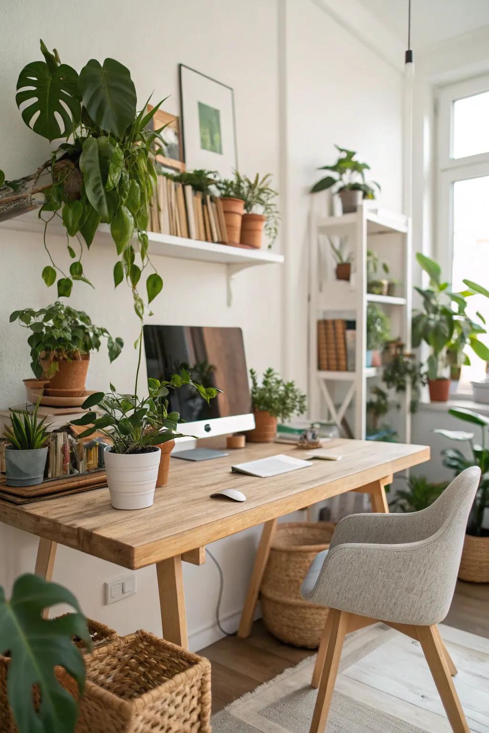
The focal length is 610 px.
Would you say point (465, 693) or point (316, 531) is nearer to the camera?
point (465, 693)

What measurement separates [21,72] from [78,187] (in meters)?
0.37

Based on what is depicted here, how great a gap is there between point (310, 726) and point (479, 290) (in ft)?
8.14

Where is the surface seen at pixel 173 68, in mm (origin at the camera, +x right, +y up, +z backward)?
(-267, 1125, -2299)

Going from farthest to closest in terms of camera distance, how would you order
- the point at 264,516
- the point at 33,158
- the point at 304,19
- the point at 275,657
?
the point at 304,19 > the point at 275,657 > the point at 33,158 > the point at 264,516

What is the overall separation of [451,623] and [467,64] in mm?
3094

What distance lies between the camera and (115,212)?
5.24 feet

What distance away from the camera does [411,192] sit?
12.7ft

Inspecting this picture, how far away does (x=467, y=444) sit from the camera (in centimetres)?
356

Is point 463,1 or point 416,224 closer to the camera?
point 463,1

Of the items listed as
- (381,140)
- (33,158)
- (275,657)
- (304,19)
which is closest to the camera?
(33,158)

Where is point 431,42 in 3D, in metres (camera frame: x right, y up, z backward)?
(1.13, 1.96, -3.69)

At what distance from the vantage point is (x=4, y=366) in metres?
1.81

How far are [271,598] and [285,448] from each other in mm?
606

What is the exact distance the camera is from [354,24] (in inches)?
129

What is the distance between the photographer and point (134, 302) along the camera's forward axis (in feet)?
6.70

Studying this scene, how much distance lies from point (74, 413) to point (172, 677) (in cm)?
74

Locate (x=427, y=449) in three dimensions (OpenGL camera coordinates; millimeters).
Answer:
(714, -325, -2381)

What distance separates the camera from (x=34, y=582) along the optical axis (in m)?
1.00

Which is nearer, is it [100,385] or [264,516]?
[264,516]

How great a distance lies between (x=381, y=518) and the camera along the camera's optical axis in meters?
1.95

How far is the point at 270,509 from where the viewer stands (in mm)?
1587

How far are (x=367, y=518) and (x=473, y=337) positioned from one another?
2.00 meters
